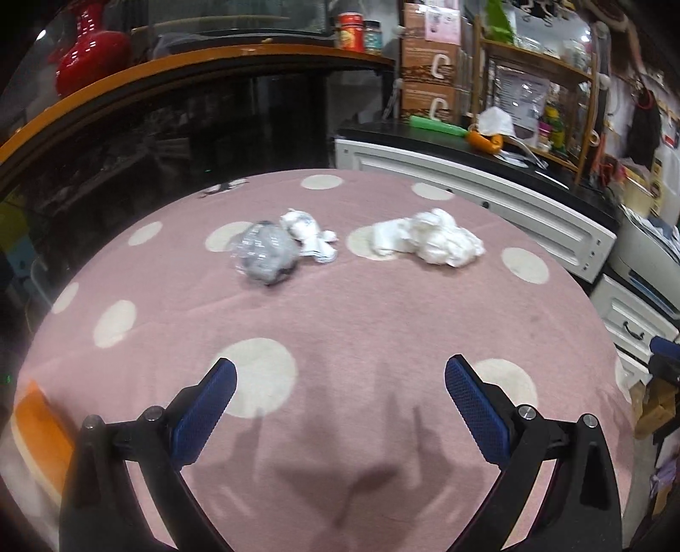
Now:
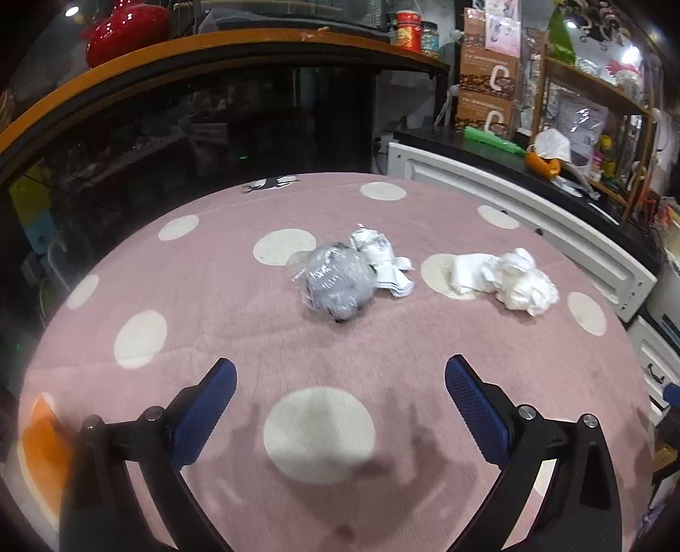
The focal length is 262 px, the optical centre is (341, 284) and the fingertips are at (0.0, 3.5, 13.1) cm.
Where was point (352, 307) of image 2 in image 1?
[275, 269]
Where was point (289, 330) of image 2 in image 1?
[230, 297]
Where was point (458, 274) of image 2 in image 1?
[376, 238]
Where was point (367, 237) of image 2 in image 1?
[294, 217]
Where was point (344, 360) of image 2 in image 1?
[272, 315]
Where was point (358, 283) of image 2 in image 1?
[280, 250]
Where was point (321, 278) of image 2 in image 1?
[246, 248]
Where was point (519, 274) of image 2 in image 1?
[430, 228]
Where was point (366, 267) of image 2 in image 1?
[291, 240]
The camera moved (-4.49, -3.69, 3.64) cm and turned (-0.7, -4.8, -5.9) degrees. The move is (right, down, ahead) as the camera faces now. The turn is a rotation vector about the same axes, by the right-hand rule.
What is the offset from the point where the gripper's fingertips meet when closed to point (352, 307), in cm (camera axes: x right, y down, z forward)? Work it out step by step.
Same point in image 1: (275, 269)
Lens distortion: small
Corrected for the turn = (275, 269) rotated by (0.7, 4.8, 5.9) degrees = (300, 261)
Parallax in x = 300 - 352 = -52 px
Pixels from centre = 300 - 341 = -41 px
Depth = (focal length * move right - pixels from centre * move ahead) / parallax = (262 * (-4.49) - (-41) * 3.64) / (-52) = (-1176.38 - (-149.24)) / (-52) = -1027.14 / (-52) = 19.8 cm
Right of the camera = (x - centre x) * depth / focal length = (352 - 341) * 19.8 / 262 = 0.8 cm
Down from the camera = (y - centre y) * depth / focal length = (307 - 284) * 19.8 / 262 = 1.7 cm
From the fingertips = (right, down, depth) - fingertips = (0.8, 1.7, 19.8) - (0.0, 3.5, 13.1) = (0.8, -1.8, 6.7) cm
Between the fingers? no
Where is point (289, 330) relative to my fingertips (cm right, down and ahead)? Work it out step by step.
Same point in image 1: (230, 297)
Lens distortion: small
Corrected for the turn = (230, 297) rotated by (0.7, 4.8, 5.9) degrees = (254, 283)
Parallax in y = 283 - 330 = -47 px
Pixels from centre = 283 - 284 = -1 px
Depth = (focal length * move down - pixels from centre * move ahead) / parallax = (262 * (-3.69) - (-1) * 3.64) / (-47) = (-966.78 - (-3.64)) / (-47) = -963.14 / (-47) = 20.5 cm
Right of the camera = (x - centre x) * depth / focal length = (289 - 341) * 20.5 / 262 = -4.1 cm
Down from the camera = (y - centre y) * depth / focal length = (330 - 284) * 20.5 / 262 = 3.6 cm
From the fingertips = (right, down, depth) - fingertips = (-4.1, 3.6, 20.5) - (0.0, 3.5, 13.1) = (-4.1, 0.1, 7.4) cm
Between the fingers? no
